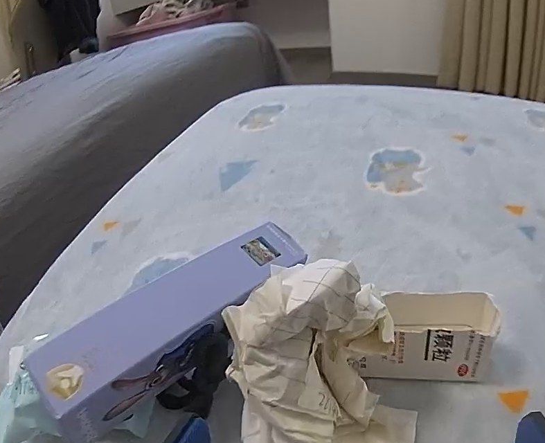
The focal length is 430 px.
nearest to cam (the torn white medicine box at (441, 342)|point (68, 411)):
Point (68, 411)
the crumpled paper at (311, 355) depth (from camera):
153 millimetres
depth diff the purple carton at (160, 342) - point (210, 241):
-150 millimetres
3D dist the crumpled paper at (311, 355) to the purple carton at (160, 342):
63 millimetres
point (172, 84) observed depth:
829 millimetres
